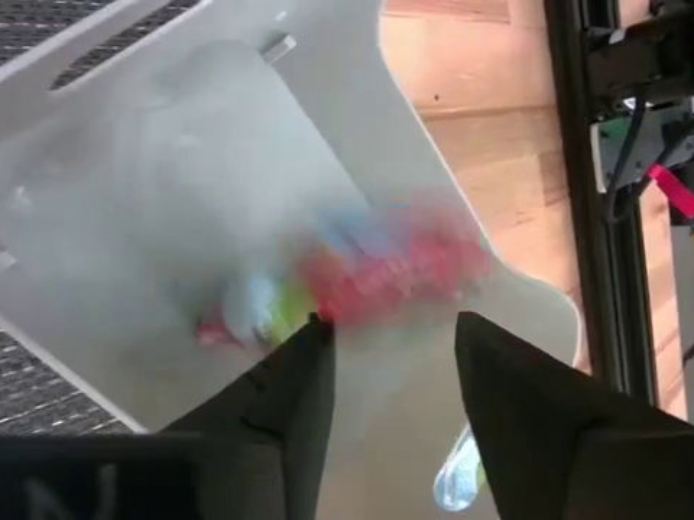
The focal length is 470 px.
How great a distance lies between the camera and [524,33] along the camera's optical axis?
32.0cm

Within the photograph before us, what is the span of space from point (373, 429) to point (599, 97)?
278 millimetres

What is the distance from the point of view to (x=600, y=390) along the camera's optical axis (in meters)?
0.069

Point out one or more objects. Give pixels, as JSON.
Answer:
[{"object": "red-green bar", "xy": [379, 278]}]

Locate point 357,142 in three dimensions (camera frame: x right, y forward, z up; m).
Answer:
(0.005, 0.205, 0.051)

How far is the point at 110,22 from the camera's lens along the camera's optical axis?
0.099m

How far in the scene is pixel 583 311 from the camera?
36.8 cm

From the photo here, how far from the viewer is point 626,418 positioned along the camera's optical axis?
0.201 feet

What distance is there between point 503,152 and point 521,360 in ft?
0.841

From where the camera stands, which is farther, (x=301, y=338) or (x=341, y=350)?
(x=341, y=350)

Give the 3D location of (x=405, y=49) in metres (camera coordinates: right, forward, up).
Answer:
(0.032, 0.256, 0.115)

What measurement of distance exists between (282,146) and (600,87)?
24.7 cm

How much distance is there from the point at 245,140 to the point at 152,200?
0.045 metres

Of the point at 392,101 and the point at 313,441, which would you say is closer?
the point at 313,441

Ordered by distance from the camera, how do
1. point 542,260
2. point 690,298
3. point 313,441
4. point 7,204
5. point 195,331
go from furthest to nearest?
1. point 690,298
2. point 542,260
3. point 195,331
4. point 7,204
5. point 313,441

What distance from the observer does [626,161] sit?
31.5 centimetres

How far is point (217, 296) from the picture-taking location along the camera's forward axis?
192 millimetres

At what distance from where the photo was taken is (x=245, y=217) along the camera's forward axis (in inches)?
7.81
